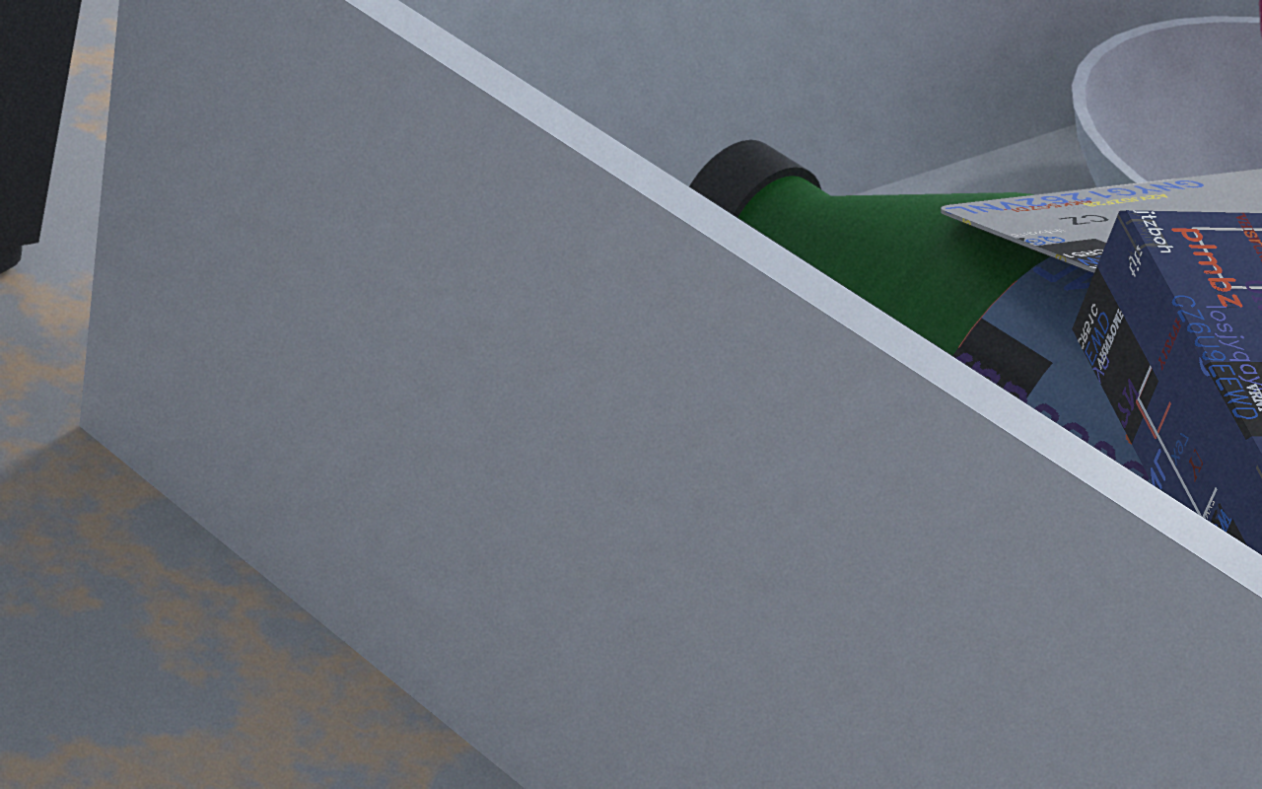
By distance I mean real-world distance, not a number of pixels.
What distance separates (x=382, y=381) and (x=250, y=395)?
0.04m

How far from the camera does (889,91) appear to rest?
2.706 feet

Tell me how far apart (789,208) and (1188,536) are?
0.23 meters

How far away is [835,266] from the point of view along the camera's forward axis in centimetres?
69.8

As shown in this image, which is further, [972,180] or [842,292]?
[972,180]

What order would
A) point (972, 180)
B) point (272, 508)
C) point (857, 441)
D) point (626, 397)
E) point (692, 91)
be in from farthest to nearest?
point (972, 180) → point (692, 91) → point (272, 508) → point (626, 397) → point (857, 441)

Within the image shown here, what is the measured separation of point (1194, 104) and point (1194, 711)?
37.4 cm

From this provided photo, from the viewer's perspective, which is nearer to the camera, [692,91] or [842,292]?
[842,292]

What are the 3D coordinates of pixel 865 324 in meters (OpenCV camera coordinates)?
(0.035, -0.010, 0.542)

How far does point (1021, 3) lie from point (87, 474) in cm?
27.1

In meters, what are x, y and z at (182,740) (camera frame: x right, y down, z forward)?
(-0.078, 0.060, 0.626)

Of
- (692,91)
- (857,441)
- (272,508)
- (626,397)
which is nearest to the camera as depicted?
(857,441)

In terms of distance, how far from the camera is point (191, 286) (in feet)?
2.18

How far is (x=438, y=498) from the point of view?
62.6cm

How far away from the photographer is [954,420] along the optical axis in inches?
20.83

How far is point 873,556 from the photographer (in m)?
0.55

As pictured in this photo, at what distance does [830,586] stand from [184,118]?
0.546 ft

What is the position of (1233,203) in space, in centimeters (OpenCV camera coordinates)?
(11.5, -3.6, 68.9)

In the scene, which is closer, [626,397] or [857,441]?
[857,441]

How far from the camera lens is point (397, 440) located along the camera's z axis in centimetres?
63.0

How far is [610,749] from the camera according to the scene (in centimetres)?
60.9

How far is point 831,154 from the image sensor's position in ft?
2.69
